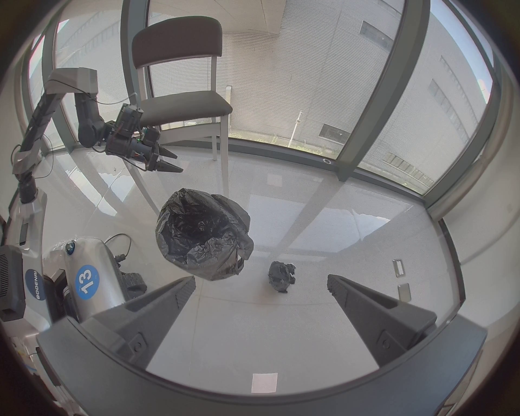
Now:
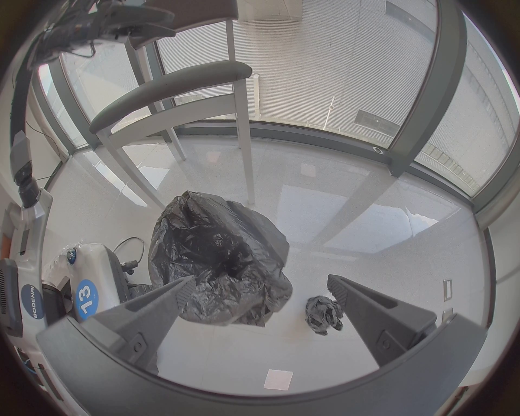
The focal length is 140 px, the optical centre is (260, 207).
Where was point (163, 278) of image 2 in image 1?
[167, 246]
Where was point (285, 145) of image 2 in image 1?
[252, 158]
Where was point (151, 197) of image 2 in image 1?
[145, 196]
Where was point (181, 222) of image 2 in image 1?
[179, 209]
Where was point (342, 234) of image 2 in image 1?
[295, 225]
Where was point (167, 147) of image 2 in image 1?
hidden
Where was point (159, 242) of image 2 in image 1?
[165, 221]
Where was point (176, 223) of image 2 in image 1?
[175, 210]
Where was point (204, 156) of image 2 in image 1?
[183, 166]
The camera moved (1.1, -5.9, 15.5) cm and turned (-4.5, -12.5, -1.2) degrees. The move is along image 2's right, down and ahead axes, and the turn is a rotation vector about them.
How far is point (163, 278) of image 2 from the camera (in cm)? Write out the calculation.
Match in image 1: (167, 246)
Lens distortion: too large to triangulate
Depth ≈ 20.4 cm
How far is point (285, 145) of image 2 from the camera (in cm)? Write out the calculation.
Match in image 1: (252, 158)
Lens distortion: small
With the camera's turn undone = (252, 158) rotated by (4.5, 12.5, 1.2) degrees = (284, 145)
Disparity in x = 284 − 285 = -1 px, too small to triangulate
Depth ≈ 74.0 cm
